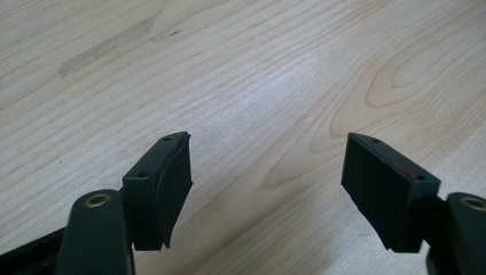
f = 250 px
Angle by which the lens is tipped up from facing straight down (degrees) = 20
